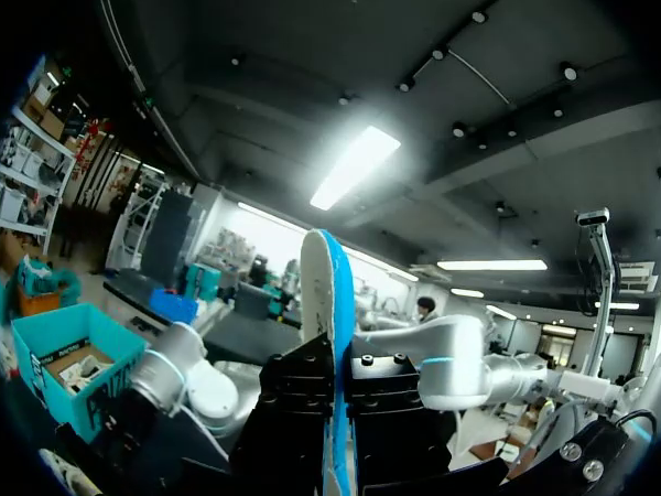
How far is the spot at pixel (345,230) from me, looking through this camera? -> 4.88 metres.
How far is the spot at pixel (476,284) from me, looking through this camera? -> 4.86 metres.
hey which is further back, the spot at pixel (408,347) or the spot at pixel (409,76) -> The spot at pixel (409,76).
What's the difference between how far the spot at pixel (240,205) is and how far the spot at pixel (233,82) is from the camera? -> 2.69 metres.
Along the viewing direction, how far away is the spot at pixel (469,354)? -> 0.33 metres.
